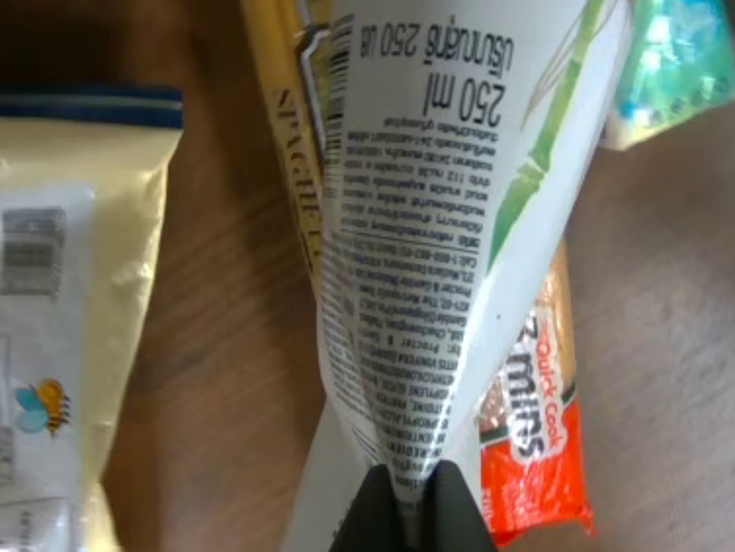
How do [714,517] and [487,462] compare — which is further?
[714,517]

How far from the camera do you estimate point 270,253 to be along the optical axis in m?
0.214

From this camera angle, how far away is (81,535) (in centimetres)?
20.3

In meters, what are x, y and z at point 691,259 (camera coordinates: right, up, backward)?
(0.129, 0.007, -0.243)

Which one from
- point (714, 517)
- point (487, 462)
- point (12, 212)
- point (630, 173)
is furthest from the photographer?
point (714, 517)

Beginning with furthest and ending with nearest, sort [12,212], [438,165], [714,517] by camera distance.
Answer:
[714,517]
[12,212]
[438,165]

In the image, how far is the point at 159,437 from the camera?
0.227 meters

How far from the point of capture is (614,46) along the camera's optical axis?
8.8 centimetres

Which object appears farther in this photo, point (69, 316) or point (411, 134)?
point (69, 316)

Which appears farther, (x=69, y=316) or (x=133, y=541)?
(x=133, y=541)

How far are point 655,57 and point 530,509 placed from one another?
0.153 meters

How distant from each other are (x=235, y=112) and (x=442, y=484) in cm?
14.9

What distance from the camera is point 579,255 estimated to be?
0.767 feet

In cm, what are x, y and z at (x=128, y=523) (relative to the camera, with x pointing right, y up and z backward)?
(-8.6, -8.9, -23.5)

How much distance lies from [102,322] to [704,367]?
0.234 m

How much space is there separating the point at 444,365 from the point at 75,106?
14.0 centimetres

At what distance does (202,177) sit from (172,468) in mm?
105

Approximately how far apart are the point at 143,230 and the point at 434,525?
0.466 feet

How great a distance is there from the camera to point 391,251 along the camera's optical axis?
0.085 metres

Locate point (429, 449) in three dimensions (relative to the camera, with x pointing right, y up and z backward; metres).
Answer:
(0.008, -0.023, -0.085)

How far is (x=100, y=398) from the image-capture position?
197mm

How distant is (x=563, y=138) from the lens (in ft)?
0.282

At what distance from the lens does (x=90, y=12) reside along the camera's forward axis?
183mm
